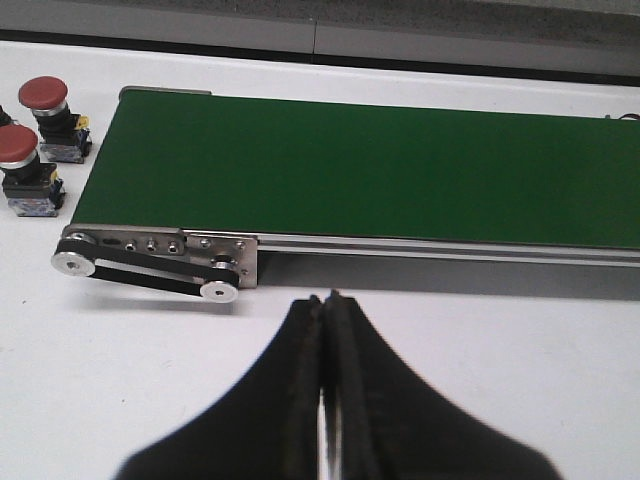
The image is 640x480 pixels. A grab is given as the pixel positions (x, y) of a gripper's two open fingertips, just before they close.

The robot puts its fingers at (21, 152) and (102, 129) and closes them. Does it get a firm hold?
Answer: No

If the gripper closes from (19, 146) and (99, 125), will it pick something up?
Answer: No

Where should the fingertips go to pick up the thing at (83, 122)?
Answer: [[16, 128], [89, 108]]

